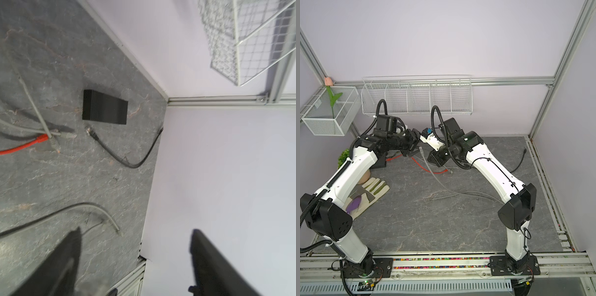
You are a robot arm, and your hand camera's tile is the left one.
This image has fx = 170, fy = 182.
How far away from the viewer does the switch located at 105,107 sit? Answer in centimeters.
41 cm
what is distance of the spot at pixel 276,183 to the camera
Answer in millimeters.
636 mm
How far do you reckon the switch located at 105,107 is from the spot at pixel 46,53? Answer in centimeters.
16 cm
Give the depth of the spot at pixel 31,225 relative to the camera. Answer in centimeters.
31 cm
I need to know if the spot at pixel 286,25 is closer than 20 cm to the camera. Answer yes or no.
no
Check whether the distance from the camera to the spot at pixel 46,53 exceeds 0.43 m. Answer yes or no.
no
